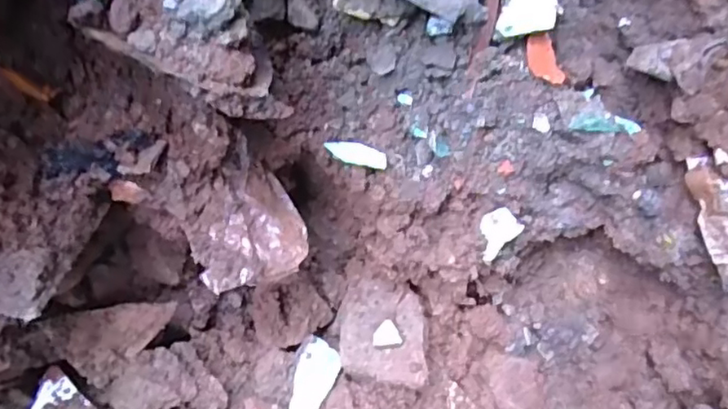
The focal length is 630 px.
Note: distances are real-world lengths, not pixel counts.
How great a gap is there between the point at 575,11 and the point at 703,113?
0.359ft

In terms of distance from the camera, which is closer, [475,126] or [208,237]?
[208,237]

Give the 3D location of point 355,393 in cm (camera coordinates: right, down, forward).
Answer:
(-0.6, 13.9, 46.3)

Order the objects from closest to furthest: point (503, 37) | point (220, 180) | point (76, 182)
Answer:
point (76, 182) < point (220, 180) < point (503, 37)

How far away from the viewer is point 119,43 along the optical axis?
285mm

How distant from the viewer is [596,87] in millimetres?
426

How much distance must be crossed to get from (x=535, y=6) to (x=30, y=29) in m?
0.295

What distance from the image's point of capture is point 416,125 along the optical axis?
1.323 feet

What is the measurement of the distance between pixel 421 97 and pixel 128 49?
196mm

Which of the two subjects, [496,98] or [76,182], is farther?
[496,98]

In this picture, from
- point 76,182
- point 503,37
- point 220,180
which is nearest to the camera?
point 76,182

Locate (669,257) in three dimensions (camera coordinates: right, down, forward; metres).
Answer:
(0.190, 0.033, 0.392)

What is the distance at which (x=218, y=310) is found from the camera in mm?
486

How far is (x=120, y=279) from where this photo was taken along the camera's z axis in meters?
0.452

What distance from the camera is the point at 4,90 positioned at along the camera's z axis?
0.996ft

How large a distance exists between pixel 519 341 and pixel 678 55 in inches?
8.82

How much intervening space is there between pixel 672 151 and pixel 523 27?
0.395 ft

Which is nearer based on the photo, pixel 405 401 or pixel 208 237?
pixel 208 237

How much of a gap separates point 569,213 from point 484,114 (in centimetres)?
9.2

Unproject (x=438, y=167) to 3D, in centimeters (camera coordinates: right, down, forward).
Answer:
(4.8, -2.4, 41.0)

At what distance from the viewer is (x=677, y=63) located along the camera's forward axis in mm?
351

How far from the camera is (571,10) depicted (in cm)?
41.5

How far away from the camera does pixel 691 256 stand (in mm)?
384
